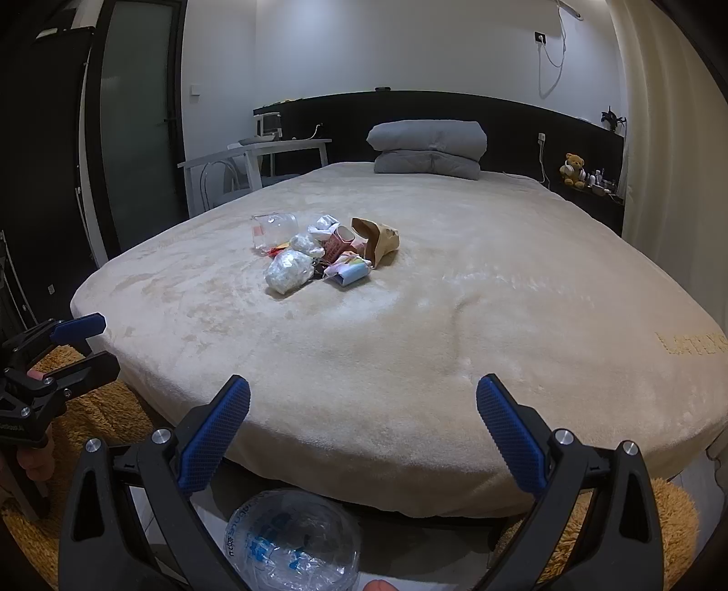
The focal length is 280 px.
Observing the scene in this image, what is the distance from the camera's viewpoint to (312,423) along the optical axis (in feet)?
0.741

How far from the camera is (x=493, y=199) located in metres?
0.838

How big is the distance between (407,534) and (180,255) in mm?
755

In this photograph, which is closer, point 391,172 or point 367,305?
point 367,305

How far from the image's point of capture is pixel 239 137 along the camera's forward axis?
180.9 centimetres

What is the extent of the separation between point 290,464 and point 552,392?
0.887 ft

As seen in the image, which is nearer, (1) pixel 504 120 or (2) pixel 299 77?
(1) pixel 504 120

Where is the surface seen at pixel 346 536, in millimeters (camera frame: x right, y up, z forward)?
(-28, -461, 403)

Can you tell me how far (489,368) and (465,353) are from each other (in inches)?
1.13

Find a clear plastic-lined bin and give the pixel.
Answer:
(291, 541)

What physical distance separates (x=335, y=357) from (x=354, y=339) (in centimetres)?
2.7

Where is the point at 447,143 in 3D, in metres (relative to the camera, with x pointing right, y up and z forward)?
(0.482, 0.872, 1.310)

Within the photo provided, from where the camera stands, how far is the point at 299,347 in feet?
0.913

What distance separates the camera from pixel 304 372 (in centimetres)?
25.7

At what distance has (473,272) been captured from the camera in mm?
375

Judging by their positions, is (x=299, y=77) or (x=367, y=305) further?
(x=299, y=77)

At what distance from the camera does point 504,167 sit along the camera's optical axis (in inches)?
64.24

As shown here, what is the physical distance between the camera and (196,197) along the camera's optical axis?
1405 mm
